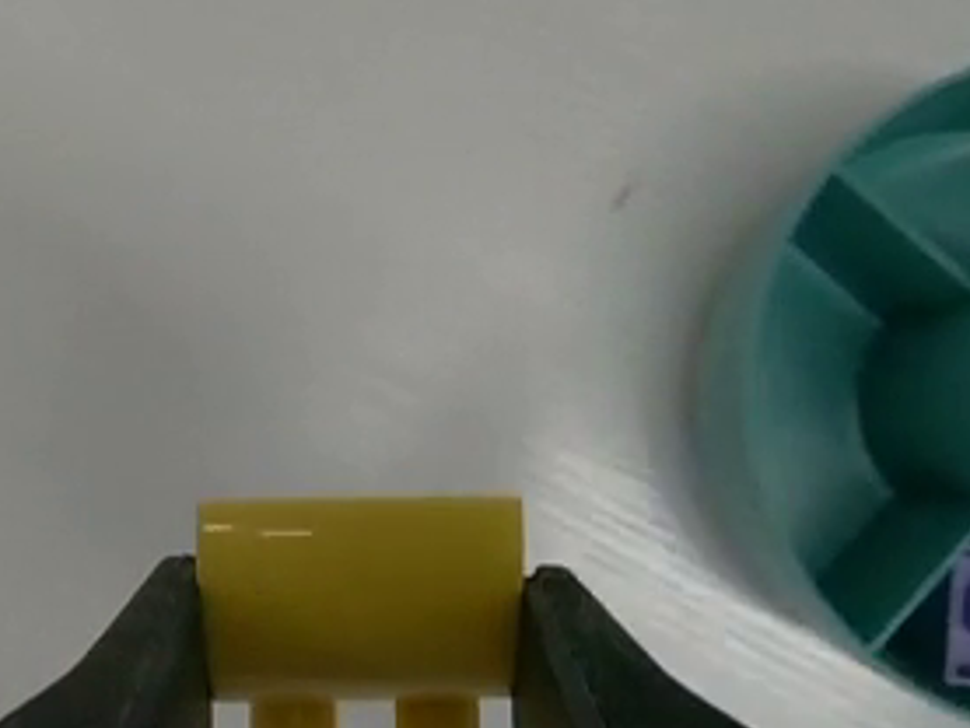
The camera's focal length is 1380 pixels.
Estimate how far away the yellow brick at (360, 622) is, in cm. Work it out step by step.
Real size ≈ 2.1 cm
Edges: (360, 502), (360, 698)
Apparent size = 698 - 502 = 196 px
Depth = focal length × real size / apparent size = 1380 × 2.1 / 196 = 14.8 cm
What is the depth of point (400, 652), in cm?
14.0
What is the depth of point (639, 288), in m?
0.386
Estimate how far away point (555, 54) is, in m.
0.389
